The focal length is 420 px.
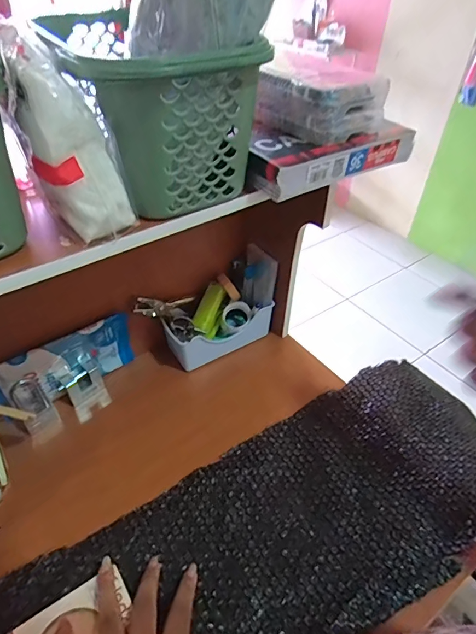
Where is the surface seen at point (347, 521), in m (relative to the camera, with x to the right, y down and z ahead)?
(0.120, 0.224, 0.460)

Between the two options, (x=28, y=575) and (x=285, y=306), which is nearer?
(x=28, y=575)

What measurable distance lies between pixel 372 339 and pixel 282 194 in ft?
4.865

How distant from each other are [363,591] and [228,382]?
0.295m

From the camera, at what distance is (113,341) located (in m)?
0.587

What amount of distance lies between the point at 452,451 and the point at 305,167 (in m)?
0.401

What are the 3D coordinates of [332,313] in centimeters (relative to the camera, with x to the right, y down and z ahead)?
(40.9, -1.3, 181.9)

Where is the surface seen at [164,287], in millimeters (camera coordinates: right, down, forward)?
(-103, -42, 593)

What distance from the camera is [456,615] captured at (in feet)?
2.628

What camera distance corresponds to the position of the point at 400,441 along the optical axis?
527mm

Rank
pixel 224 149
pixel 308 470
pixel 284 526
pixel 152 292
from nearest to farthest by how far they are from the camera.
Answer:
pixel 224 149, pixel 284 526, pixel 308 470, pixel 152 292

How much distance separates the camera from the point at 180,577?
41.1 cm

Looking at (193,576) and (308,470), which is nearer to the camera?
(193,576)

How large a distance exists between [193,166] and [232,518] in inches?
14.41

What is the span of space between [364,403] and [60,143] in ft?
1.544

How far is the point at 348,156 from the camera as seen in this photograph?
1.273 feet

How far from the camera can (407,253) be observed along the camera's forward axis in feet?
6.540

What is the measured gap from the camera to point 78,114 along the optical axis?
0.265 metres

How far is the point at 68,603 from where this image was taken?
1.259ft

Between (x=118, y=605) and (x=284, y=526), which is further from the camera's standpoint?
(x=284, y=526)

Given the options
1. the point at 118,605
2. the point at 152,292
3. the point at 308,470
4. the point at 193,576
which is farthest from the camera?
the point at 152,292

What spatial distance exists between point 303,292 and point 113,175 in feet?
5.479

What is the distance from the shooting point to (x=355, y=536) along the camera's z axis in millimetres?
447
